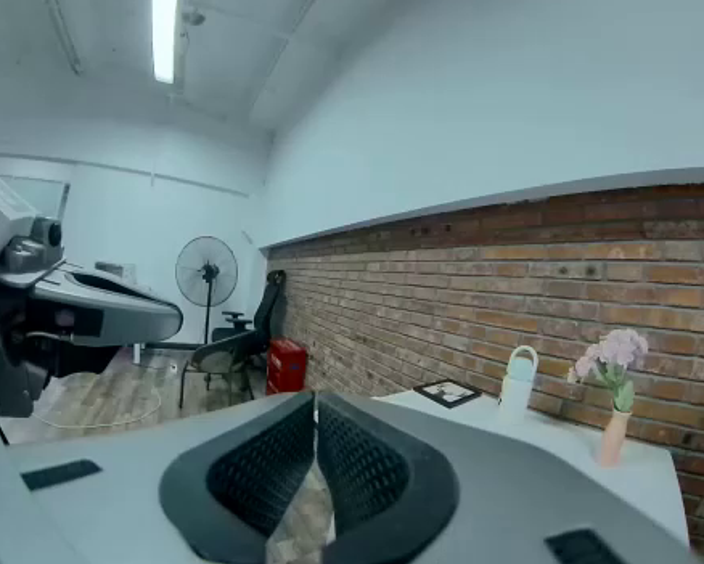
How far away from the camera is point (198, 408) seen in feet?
4.888

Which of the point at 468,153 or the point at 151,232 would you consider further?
the point at 151,232

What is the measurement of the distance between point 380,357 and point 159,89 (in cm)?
387.4

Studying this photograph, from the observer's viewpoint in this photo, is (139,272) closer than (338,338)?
No

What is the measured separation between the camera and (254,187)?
2986 mm

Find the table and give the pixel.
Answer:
[577,449]

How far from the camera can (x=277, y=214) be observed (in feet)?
7.987

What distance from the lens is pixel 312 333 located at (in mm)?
1841

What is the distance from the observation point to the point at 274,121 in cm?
282.9

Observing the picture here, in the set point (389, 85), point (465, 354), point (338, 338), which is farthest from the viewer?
point (338, 338)

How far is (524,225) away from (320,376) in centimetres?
150.7

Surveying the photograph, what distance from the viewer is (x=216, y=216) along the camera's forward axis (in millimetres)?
2702

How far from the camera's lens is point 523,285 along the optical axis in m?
0.748

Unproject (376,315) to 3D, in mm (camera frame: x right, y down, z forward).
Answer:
(136, 182, 1309)

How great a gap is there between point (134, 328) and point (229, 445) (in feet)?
0.399

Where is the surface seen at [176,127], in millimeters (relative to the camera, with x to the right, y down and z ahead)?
(-2209, -1999, 2295)

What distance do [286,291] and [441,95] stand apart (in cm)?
202.0

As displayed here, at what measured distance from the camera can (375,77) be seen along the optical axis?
4.085 ft
